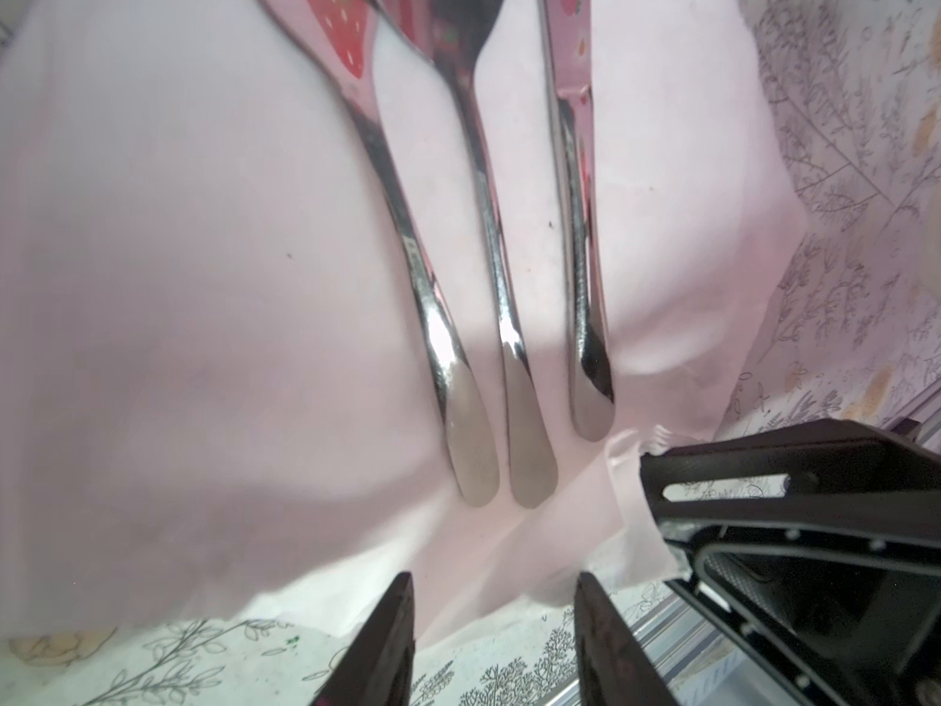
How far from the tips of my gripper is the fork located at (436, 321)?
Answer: roughly 6.2 cm
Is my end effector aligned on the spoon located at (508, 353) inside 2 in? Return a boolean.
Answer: true
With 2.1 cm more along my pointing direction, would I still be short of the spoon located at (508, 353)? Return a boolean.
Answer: true
